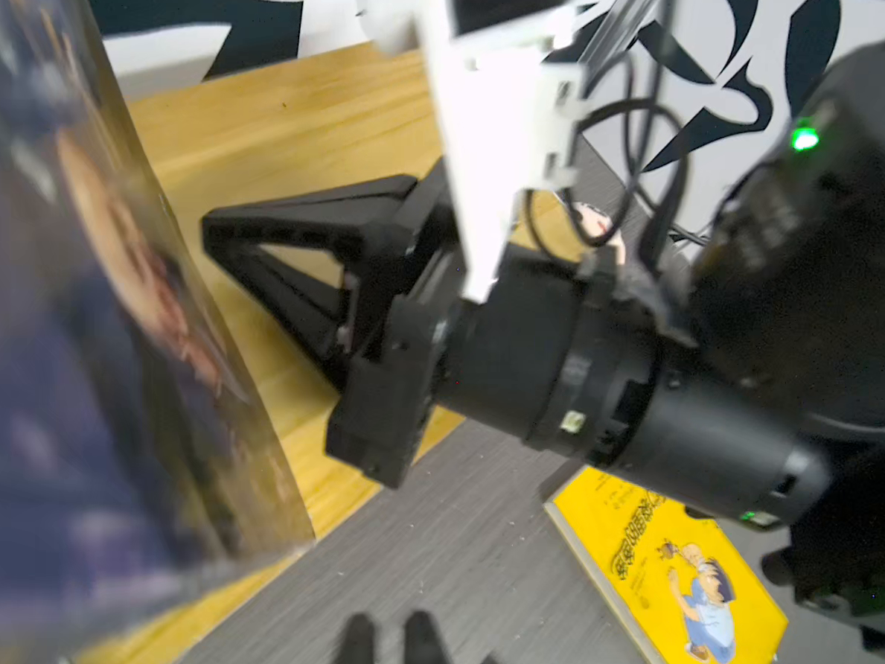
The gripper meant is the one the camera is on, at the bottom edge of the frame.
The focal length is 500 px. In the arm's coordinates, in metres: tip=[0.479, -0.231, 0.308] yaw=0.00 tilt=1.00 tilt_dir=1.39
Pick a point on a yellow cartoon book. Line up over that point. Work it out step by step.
Yellow cartoon book: at (678, 584)
Spot straight below the gripper: (268, 655)
Error right in the picture ≈ 0.345 m
Error up in the picture ≈ 0.048 m
Picture right, in the arm's axes = (cos(yaw), sin(yaw)) = (cos(0.00), sin(0.00)) = (1.000, 0.000)
Picture up, in the arm's axes = (-sin(yaw), cos(yaw)) = (0.000, 1.000)
Move = error right × picture right + error up × picture up = 0.345 × (1.000, 0.000) + 0.048 × (0.000, 1.000) = (0.345, 0.048) m
New position = tip + move = (0.479, -0.231) + (0.345, 0.048) = (0.824, -0.183) m
Distance to move = √(0.345² + 0.048²) = 0.348 m
Already lined up (within 0.02 m)? 0.348 ≥ 0.02, so no
